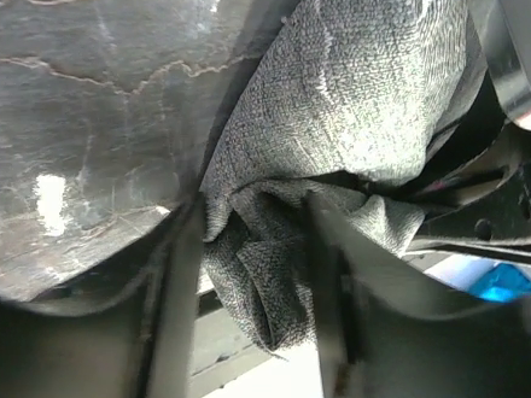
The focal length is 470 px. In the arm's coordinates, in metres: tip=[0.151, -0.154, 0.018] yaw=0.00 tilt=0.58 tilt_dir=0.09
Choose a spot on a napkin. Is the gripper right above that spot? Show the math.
Napkin: pixel (349, 95)
Going straight down, the gripper lands at: (253, 204)
Offset right in the image ≈ 0.027 m
Offset up in the image ≈ 0.037 m
Image right, in the arm's axes = (cos(yaw), sin(yaw)) = (cos(0.00), sin(0.00)) = (1.000, 0.000)
Image up, in the arm's axes = (-sin(yaw), cos(yaw)) = (0.000, 1.000)
Move = offset right × image right + offset up × image up = 0.027 × (1.000, 0.000) + 0.037 × (0.000, 1.000) = (0.027, 0.037) m
Target = tip + move = (0.151, -0.154) + (0.027, 0.037) = (0.178, -0.117) m
Distance to move = √(0.027² + 0.037²) = 0.046 m
Lined up (within 0.02 m)? 0.046 ≥ 0.02, so no
